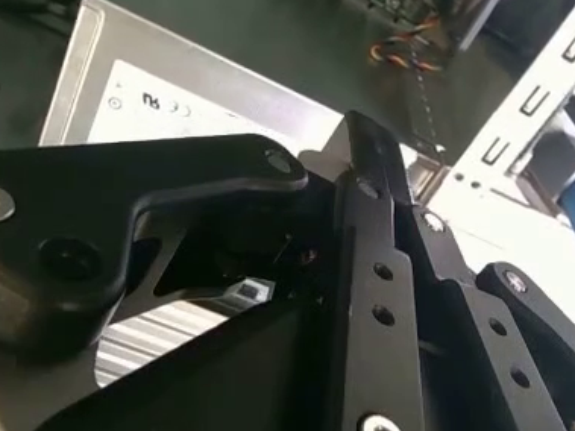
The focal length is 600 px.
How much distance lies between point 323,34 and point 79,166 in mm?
207

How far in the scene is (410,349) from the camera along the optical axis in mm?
78

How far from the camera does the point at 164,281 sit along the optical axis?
10.3cm

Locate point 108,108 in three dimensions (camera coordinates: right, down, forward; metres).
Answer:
(-0.065, -0.039, 0.223)

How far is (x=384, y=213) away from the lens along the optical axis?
0.111 meters

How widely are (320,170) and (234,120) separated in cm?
10.1

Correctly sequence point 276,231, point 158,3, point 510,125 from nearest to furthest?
point 276,231, point 510,125, point 158,3

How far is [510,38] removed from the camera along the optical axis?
0.638ft

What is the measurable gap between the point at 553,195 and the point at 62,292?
35.1 cm

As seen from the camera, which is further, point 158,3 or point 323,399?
point 158,3

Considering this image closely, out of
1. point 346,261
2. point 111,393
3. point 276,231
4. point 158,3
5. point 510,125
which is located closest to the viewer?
point 111,393

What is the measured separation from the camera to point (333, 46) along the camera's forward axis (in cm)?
26.9

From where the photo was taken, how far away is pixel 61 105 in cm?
22.4

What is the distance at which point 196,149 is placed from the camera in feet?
0.343

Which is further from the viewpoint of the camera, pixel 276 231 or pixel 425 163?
pixel 425 163

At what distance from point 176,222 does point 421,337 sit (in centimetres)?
4.4

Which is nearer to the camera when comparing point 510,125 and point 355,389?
point 355,389

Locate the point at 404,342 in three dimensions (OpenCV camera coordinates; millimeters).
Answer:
(15, 16, 79)

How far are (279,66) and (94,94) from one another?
0.222 feet

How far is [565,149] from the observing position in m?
0.364

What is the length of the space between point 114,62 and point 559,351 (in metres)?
0.173

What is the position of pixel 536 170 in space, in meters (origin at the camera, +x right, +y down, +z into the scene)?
(0.165, -0.029, 0.383)

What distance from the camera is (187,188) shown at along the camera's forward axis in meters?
0.094
